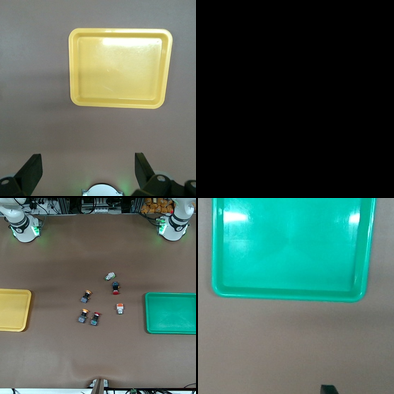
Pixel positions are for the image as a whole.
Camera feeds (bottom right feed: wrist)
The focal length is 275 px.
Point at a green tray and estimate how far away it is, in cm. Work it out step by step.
Position in the image: (217, 238)
Endpoints: (211, 236), (371, 242)
Size in the image = √((371 - 211)² + (242 - 236)²) = 160 px
Physical size ≈ 33.9 cm
Depth = focal length · physical size / size in the image = 275 · 33.9 / 160 = 58.3 cm
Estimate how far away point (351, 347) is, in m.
0.652
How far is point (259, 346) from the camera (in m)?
0.654
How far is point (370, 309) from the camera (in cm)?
63.2
